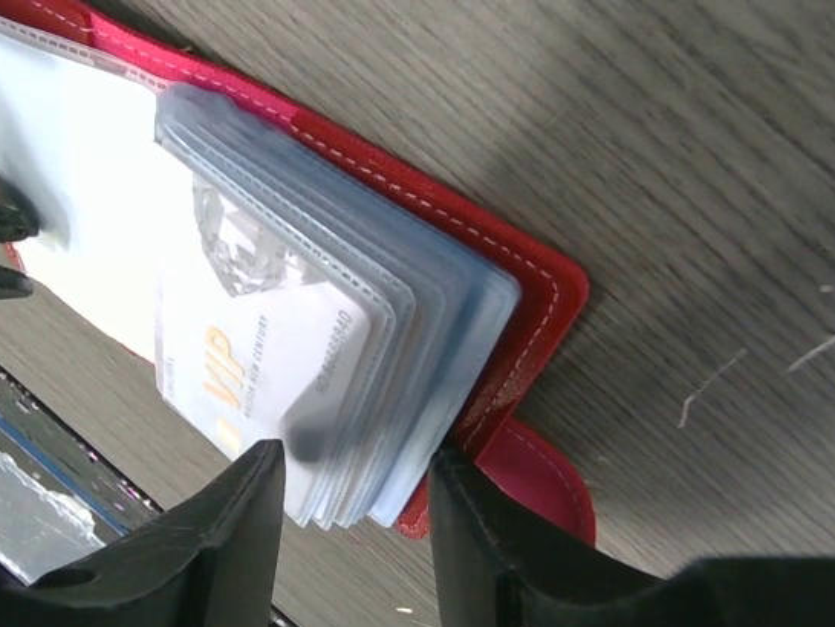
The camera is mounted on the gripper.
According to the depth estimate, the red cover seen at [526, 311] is 110 mm from the camera.
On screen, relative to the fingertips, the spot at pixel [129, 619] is lower.
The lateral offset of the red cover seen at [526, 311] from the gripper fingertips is 30 mm to the right.
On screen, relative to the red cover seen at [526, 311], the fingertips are lower.
